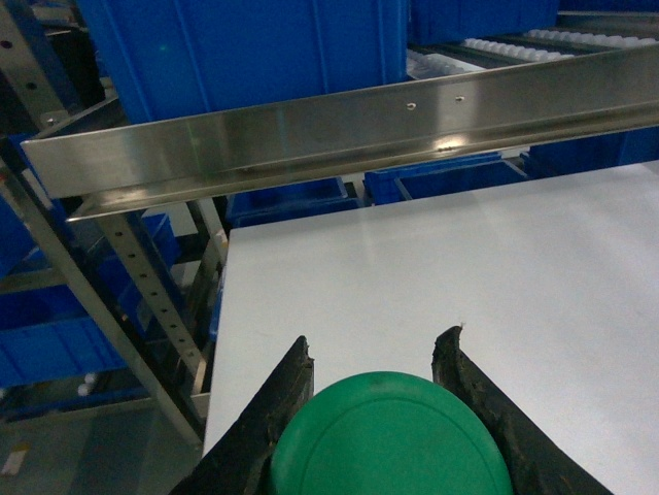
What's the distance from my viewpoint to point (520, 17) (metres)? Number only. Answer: 0.843
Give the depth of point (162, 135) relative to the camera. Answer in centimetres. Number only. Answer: 43.2
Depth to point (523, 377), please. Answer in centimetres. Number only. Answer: 35.7
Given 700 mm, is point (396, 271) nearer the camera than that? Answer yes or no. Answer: yes
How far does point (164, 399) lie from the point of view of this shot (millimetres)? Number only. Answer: 934
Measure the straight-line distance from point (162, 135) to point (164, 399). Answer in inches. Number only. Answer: 27.9
